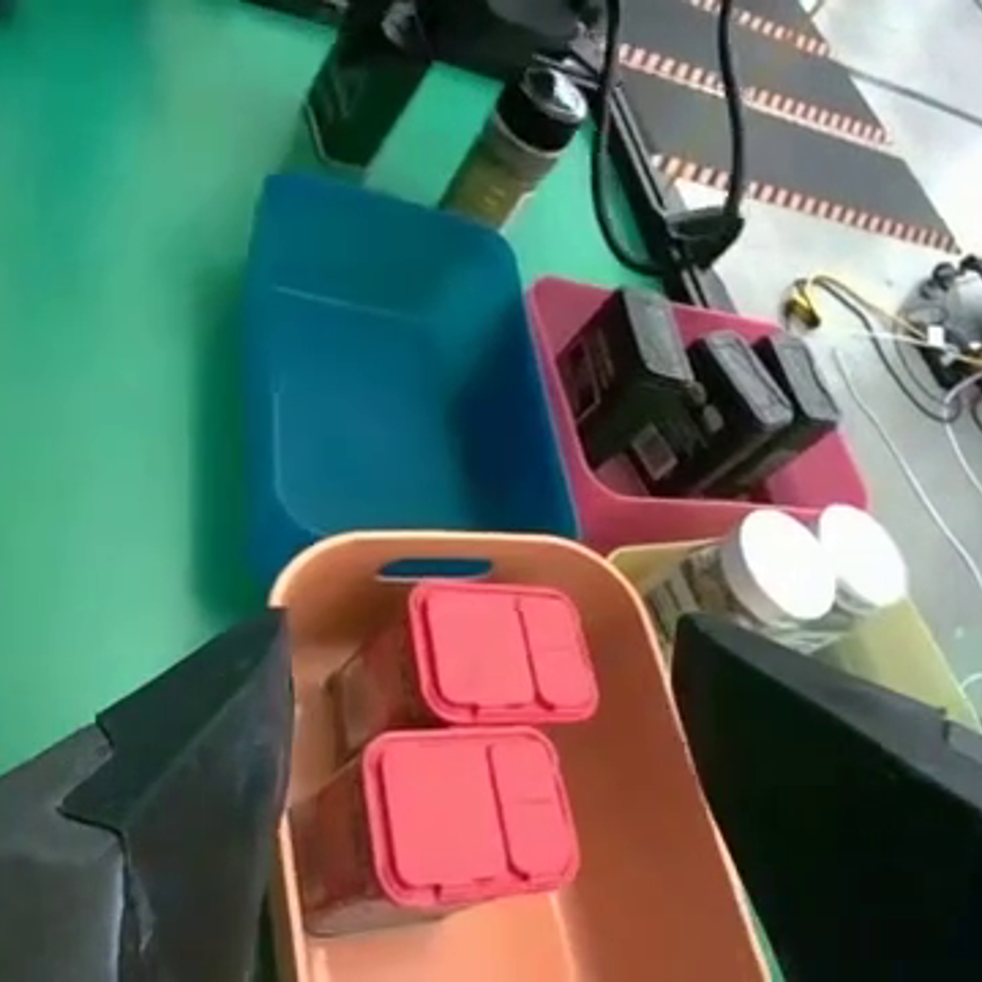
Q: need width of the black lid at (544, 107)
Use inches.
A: Around 1.7 in, I'd say.
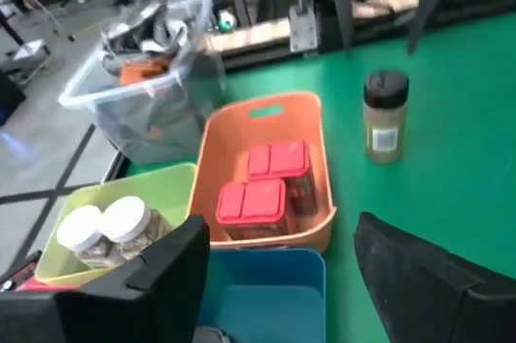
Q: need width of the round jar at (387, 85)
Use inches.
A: Around 1.7 in, I'd say.
